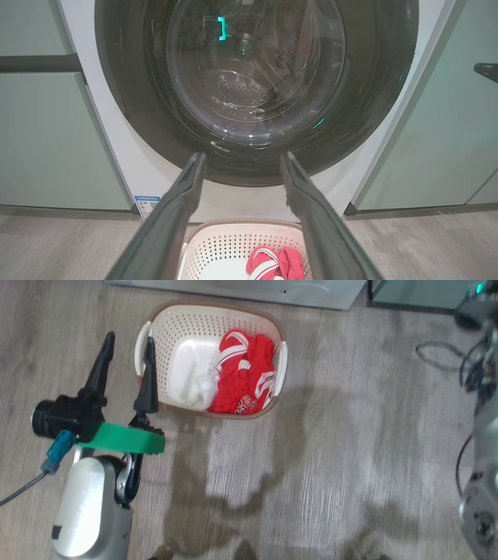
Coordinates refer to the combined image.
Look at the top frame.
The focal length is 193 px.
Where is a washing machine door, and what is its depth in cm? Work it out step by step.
Location: (370, 97)
Edges: (112, 93), (398, 93)
Size in pixels = 398 - 112 = 286 px
Actual size ≈ 47.7 cm
Depth = focal length * actual size / size in pixels = 193 * 47.7 / 286 = 32.2 cm
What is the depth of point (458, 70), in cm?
34.6
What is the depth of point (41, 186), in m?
0.482
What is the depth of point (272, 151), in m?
0.399
